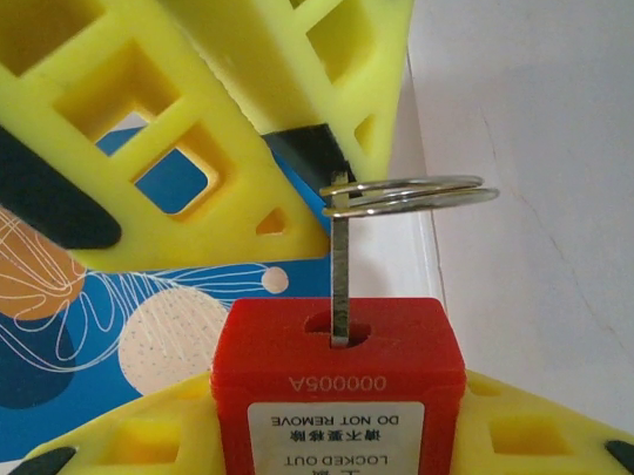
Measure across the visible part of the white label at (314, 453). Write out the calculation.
True size ≈ 2.6 cm
Edge pixels: (253, 453), (419, 453)
Size in pixels = 419 - 253 = 166 px
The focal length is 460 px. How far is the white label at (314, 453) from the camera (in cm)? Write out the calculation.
Depth = focal length · true size / size in pixels = 460 · 2.6 / 166 = 7.2 cm
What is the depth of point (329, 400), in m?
0.068
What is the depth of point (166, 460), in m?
0.071
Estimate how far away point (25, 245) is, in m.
0.605
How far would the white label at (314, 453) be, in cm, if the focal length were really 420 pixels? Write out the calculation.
Depth = focal length · true size / size in pixels = 420 · 2.6 / 166 = 6.6 cm
